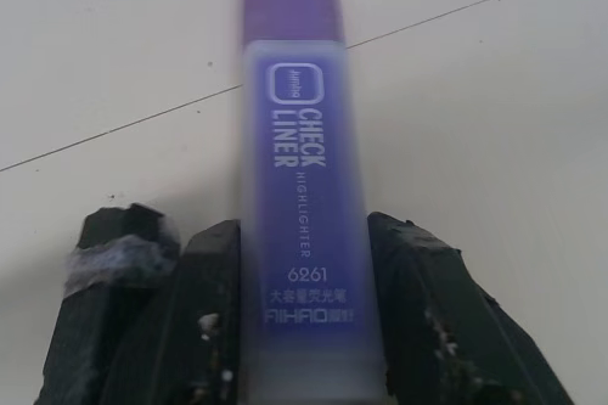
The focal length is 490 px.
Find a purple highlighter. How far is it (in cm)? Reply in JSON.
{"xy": [297, 179], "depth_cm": 9.2}
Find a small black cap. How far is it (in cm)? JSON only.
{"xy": [112, 264], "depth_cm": 8.2}
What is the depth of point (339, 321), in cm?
8.1
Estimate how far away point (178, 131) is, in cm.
11.9
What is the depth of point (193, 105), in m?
0.122
